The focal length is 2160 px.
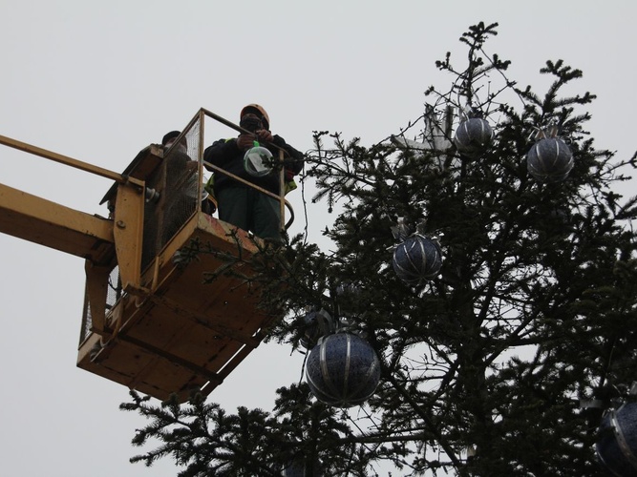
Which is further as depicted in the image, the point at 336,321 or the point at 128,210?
the point at 128,210

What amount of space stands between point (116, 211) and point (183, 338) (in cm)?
162

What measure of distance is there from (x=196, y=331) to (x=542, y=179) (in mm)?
6796

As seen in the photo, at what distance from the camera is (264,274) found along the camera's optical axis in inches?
606

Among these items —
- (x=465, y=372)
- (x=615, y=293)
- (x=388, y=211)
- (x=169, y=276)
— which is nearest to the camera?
(x=615, y=293)

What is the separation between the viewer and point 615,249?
17273 mm

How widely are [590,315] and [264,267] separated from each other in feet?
8.65

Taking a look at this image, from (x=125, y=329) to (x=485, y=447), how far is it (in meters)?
9.40

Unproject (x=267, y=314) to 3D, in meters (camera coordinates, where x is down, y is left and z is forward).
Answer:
(0.68, 0.46, 19.44)

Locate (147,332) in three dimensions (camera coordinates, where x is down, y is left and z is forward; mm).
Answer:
(998, 1814, 22897)

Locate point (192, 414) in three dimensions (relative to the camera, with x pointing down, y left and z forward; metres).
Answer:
(1.30, 0.93, 15.95)

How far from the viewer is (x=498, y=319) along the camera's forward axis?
17995 mm

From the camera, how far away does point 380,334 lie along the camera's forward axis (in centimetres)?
1747

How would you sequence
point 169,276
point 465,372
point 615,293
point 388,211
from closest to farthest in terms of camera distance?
point 615,293 → point 465,372 → point 388,211 → point 169,276

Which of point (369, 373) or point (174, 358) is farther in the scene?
point (174, 358)

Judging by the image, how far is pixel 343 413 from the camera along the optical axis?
17.4 meters

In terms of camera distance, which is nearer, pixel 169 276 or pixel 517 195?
pixel 517 195

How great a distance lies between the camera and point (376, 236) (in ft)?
60.5

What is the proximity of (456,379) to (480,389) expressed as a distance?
1994 mm

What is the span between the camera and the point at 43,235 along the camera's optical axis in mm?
22839

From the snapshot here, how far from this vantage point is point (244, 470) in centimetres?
1600

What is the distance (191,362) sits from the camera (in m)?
23.7

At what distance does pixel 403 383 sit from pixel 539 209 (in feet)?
6.35
